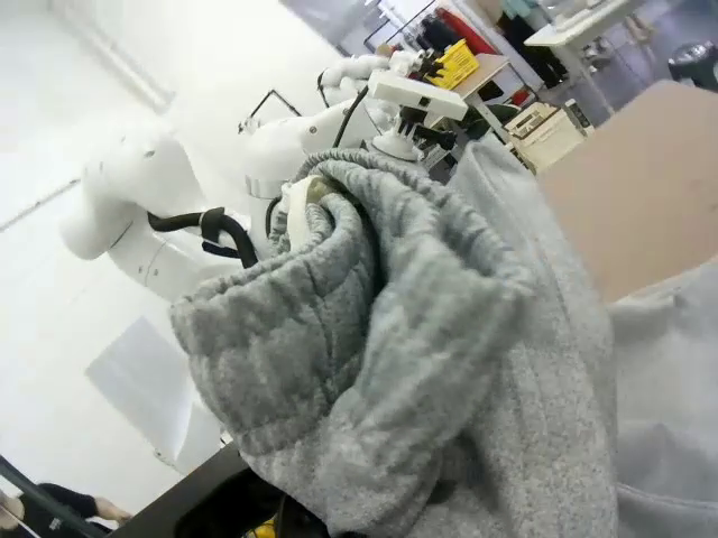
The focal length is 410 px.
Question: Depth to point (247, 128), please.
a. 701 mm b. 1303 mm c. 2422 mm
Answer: c

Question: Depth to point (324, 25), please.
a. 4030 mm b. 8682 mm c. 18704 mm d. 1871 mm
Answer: a

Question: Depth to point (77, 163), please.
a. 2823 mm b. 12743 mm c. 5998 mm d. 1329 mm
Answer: a

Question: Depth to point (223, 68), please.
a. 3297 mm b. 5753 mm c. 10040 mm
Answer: a

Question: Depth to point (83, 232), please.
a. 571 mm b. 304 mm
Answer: a

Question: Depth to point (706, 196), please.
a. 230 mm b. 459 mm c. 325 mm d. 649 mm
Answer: c

